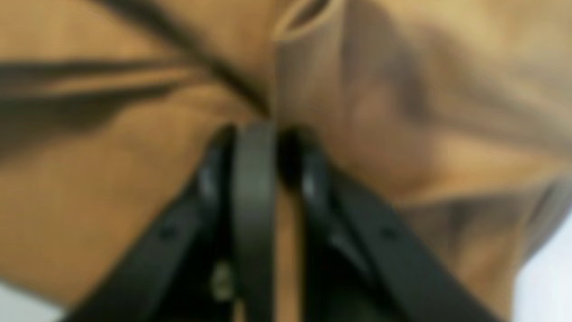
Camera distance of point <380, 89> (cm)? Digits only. 12.9
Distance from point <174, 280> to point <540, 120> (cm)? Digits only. 10.2
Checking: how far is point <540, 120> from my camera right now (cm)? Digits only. 12.8
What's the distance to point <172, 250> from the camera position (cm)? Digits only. 7.7
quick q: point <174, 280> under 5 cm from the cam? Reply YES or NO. NO
